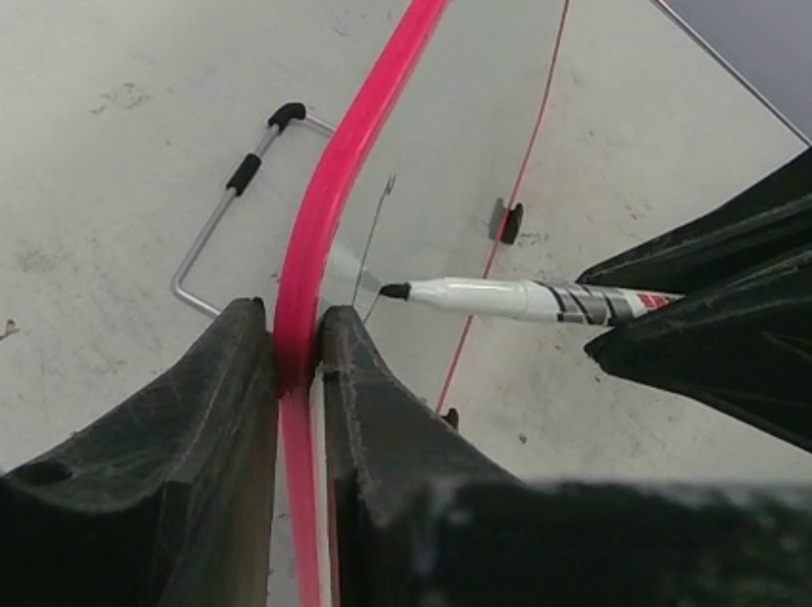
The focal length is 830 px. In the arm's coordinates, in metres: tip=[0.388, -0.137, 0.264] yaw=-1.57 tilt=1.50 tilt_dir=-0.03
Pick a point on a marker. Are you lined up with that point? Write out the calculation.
Marker: pixel (556, 302)
Going straight down, the gripper lands at: (295, 319)
Gap right in the picture ~ 0.070 m
Gap up in the picture ~ 0.026 m
Picture right, in the arm's axes = (cos(yaw), sin(yaw)) = (cos(-1.57), sin(-1.57)) = (0.001, -1.000)
Picture up, in the arm's axes = (-sin(yaw), cos(yaw)) = (1.000, 0.001)
Move = gap right * picture right + gap up * picture up = 0.070 * (0.001, -1.000) + 0.026 * (1.000, 0.001) = (0.026, -0.070) m
New position = tip + move = (0.388, -0.137) + (0.026, -0.070) = (0.414, -0.207) m
Distance to move = sqrt(0.026**2 + (-0.070)**2) = 0.075 m
Lined up (within 0.02 m)? 0.075 >= 0.02, so no
